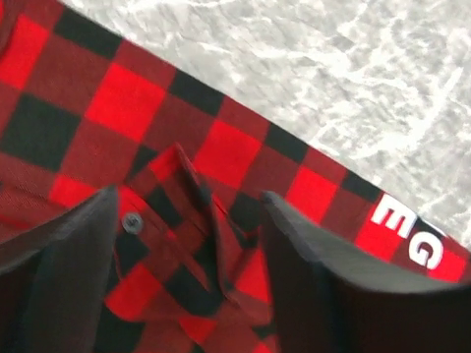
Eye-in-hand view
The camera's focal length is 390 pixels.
- Lateral offset direction of the dark button at (x=131, y=222) relative to the TCP: left or right?
- left
- How far in the gripper's pointing direction does the dark button at (x=131, y=222) lie beyond the fingertips?
- approx. 3.6 centimeters
- How far in the gripper's pointing direction does the plaid shirt at (x=26, y=109) lie beyond the fingertips?
- approx. 8.2 centimeters
